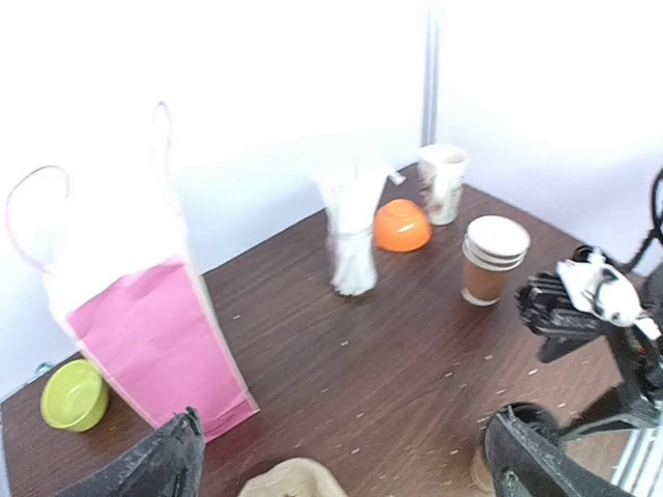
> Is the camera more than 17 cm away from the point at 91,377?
Yep
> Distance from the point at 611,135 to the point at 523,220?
Just about 26.8 cm.
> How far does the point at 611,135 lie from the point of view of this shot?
Estimated at 50.8 cm.
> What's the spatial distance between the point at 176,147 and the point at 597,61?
Roughly 76.2 cm.
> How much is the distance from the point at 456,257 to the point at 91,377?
~64.2 cm
